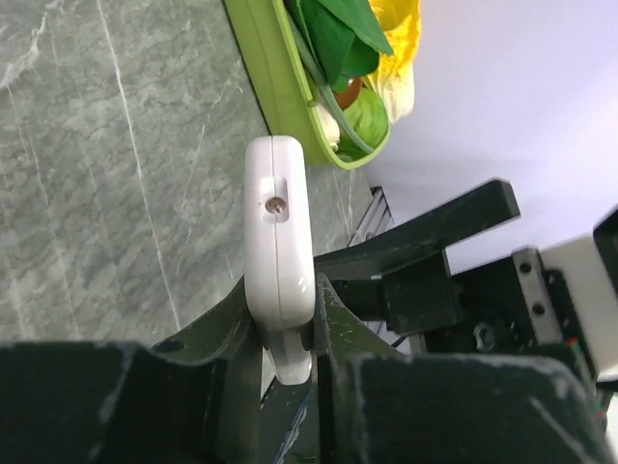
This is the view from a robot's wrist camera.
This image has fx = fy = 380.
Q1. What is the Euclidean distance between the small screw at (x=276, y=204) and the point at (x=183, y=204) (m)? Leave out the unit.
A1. 0.262

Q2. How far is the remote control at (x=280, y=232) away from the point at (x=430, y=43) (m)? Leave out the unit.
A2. 0.612

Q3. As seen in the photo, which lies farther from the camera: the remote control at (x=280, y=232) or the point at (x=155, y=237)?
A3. point at (x=155, y=237)

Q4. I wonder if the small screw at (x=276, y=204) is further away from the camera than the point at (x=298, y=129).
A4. no

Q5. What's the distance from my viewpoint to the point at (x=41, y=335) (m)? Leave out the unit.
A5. 0.233

